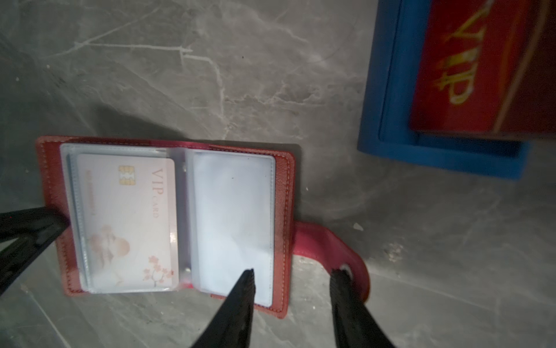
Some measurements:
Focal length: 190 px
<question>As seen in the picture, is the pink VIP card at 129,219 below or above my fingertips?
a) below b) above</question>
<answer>b</answer>
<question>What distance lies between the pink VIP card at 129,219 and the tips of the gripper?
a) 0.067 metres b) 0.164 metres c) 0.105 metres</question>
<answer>c</answer>
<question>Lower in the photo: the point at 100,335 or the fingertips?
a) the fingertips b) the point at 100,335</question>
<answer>b</answer>
